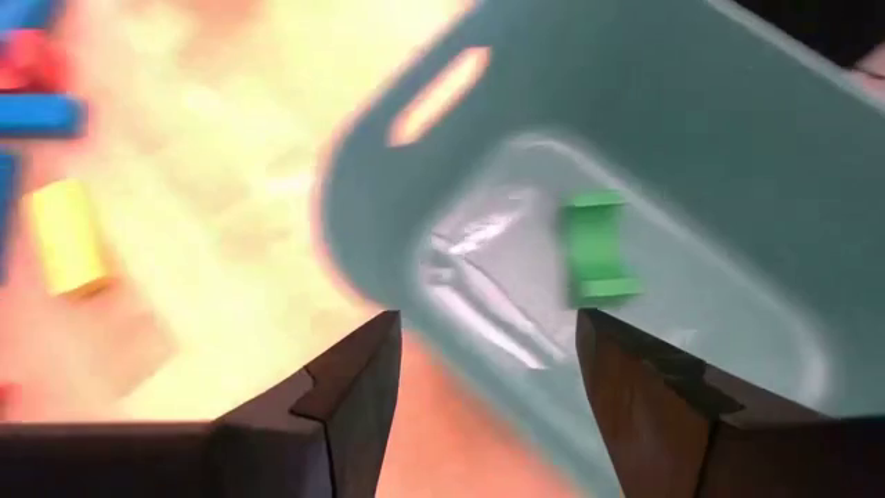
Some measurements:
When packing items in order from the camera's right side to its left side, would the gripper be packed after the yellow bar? no
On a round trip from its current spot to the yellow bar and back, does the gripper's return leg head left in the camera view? no
